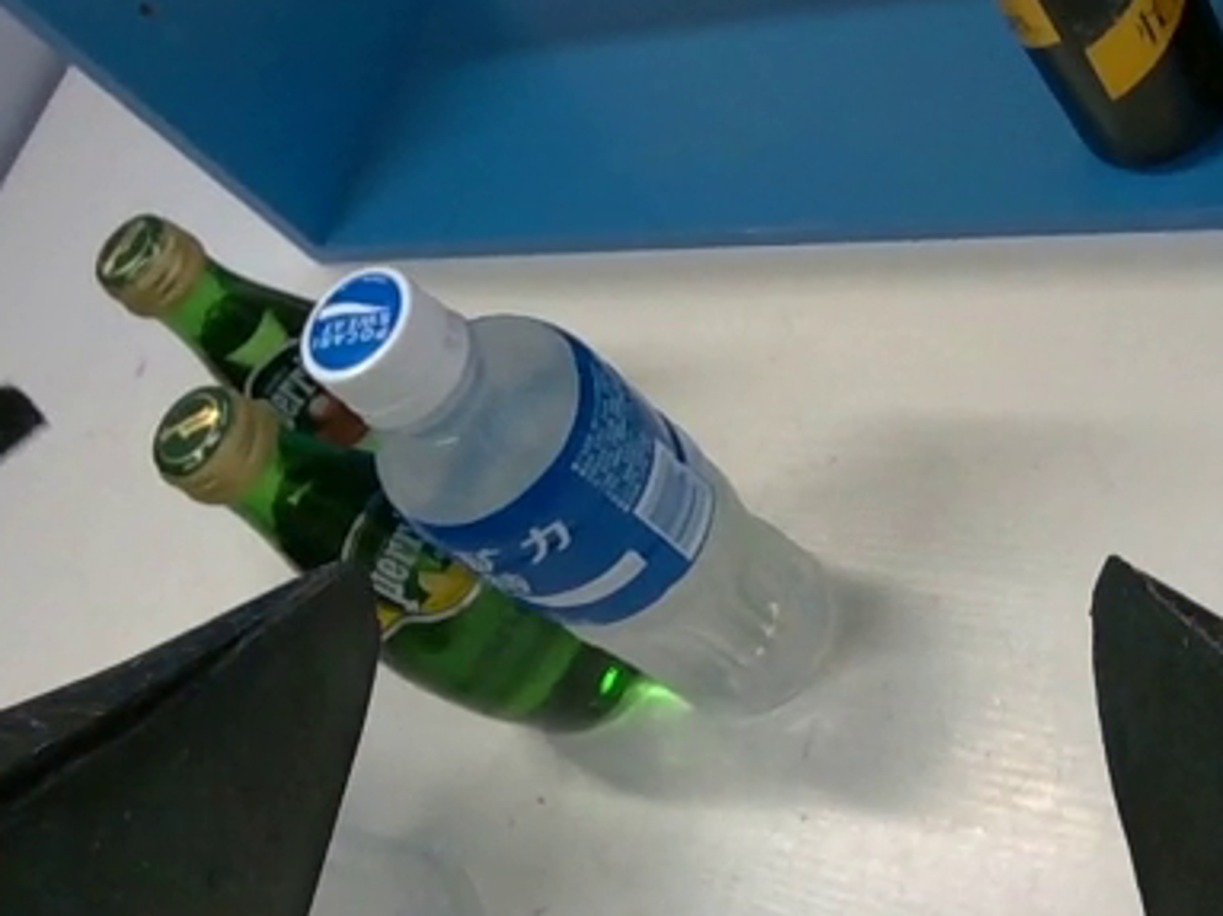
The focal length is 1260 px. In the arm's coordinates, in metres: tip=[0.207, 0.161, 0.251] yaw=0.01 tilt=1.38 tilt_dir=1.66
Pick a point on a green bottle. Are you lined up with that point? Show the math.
Green bottle: pixel (154, 266)
Going straight down, the gripper lands at: (1126, 894)
Error right in the image ~ -0.214 m
Error up in the image ~ 0.155 m
Image right, in the arm's axes = (cos(yaw), sin(yaw)) = (cos(0.01), sin(0.01)) = (1.000, 0.010)
Image up, in the arm's axes = (-sin(yaw), cos(yaw)) = (-0.010, 1.000)
Move = error right * image right + error up * image up = -0.214 * (1.000, 0.010) + 0.155 * (-0.010, 1.000) = (-0.216, 0.153) m
New position = tip + move = (0.207, 0.161) + (-0.216, 0.153) = (-0.009, 0.314) m
Distance to move = sqrt((-0.216)**2 + 0.153**2) = 0.265 m
Lined up (within 0.02 m)? 0.265 >= 0.02, so no
